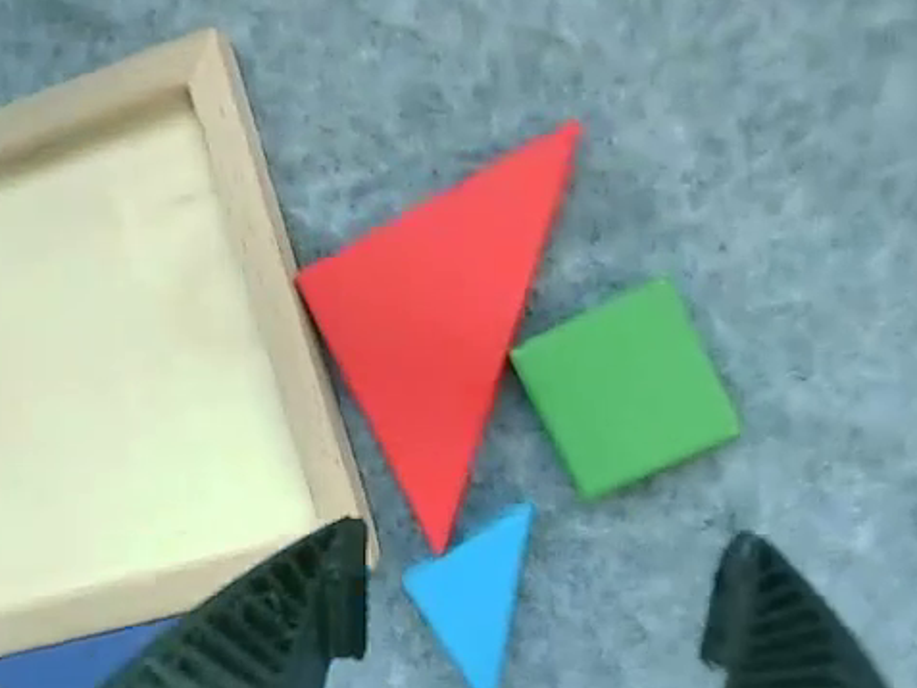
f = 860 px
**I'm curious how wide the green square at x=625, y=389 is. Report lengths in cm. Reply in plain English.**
The physical width of the green square at x=625, y=389 comes out to 3.5 centimetres.

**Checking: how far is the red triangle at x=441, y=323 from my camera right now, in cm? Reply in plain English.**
The red triangle at x=441, y=323 lies at roughly 18.2 centimetres from the camera.

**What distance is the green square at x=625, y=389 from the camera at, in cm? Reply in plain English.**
The depth of the green square at x=625, y=389 is 17.6 centimetres.

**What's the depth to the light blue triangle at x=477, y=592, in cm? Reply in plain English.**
The distance from the camera to the light blue triangle at x=477, y=592 is 18.8 centimetres.

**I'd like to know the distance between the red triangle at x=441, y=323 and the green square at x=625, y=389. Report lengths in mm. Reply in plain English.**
A straight line from the red triangle at x=441, y=323 to the green square at x=625, y=389 would be 40 millimetres long.

